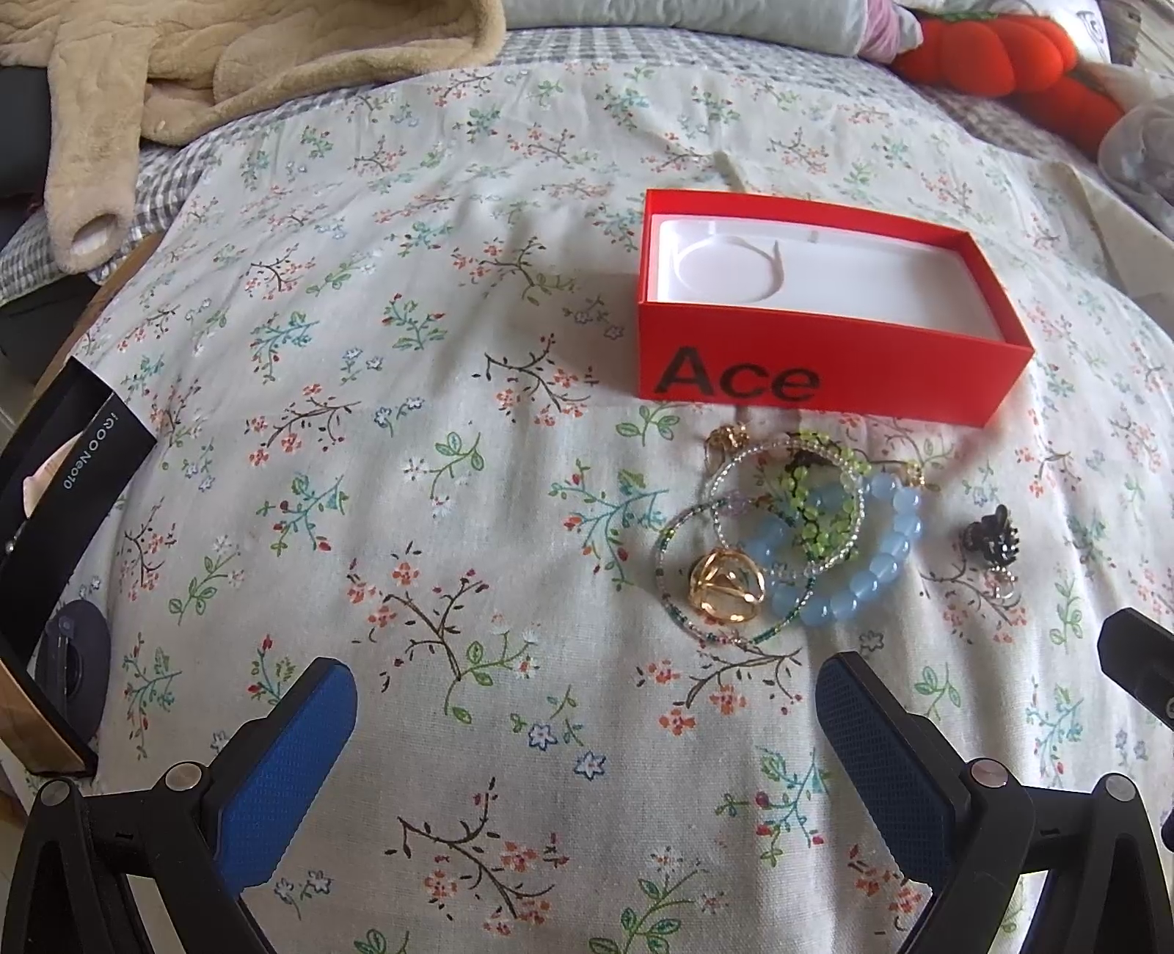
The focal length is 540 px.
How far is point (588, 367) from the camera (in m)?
0.25
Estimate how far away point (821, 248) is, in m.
0.23
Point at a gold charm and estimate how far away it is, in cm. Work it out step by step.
Location: (727, 588)
Opposite edges: (723, 623), (730, 548)
Size in pixels = sqrt((730 - 723)**2 + (623 - 548)**2) = 75 px
Real size ~ 2.7 cm
Depth = focal length * real size / size in pixels = 540 * 2.7 / 75 = 19.4 cm
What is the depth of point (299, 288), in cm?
28.6
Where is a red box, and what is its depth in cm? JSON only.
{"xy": [703, 349], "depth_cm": 21.0}
